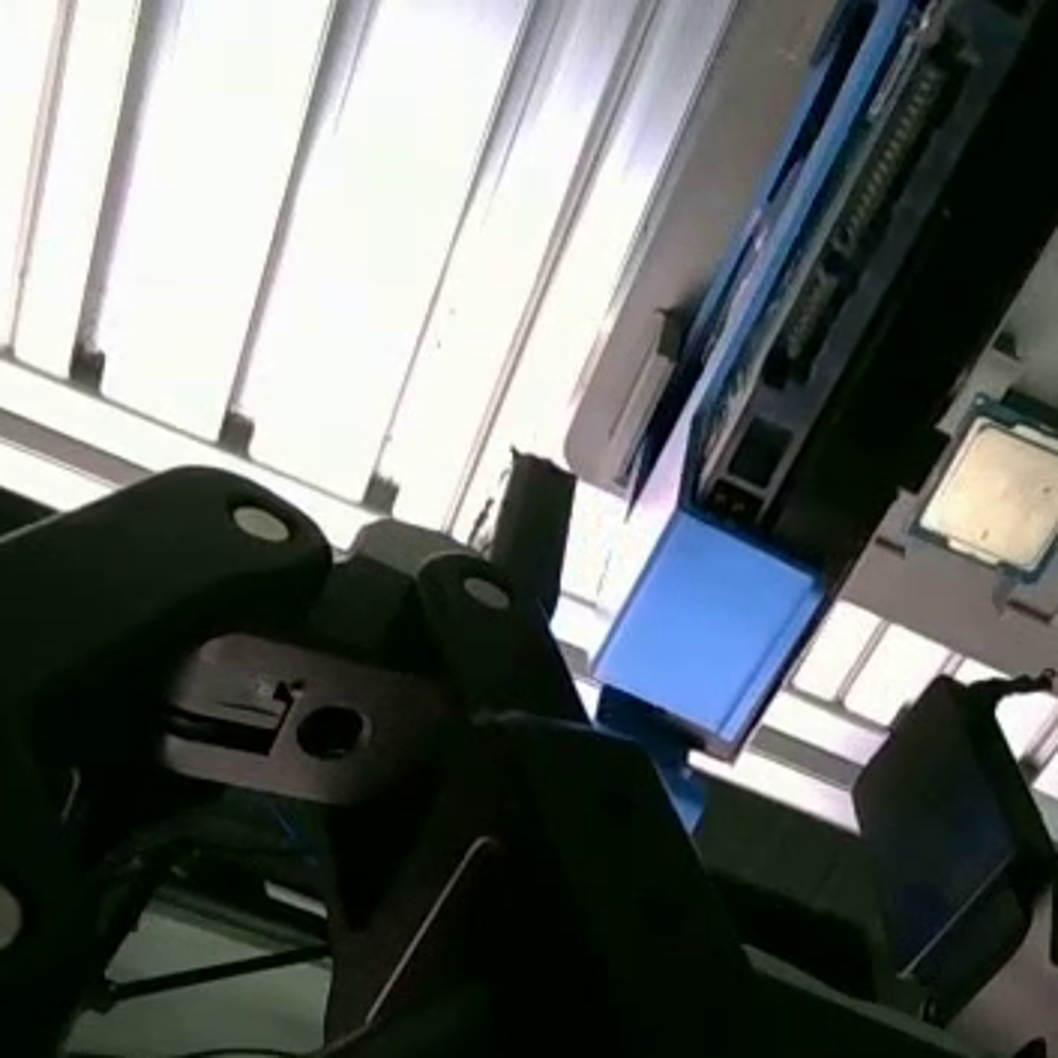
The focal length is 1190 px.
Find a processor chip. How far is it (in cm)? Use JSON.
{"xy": [1011, 484], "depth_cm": 28.0}
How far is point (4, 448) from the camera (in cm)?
30.9
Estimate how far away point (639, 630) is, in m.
0.153
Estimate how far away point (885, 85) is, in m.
0.137
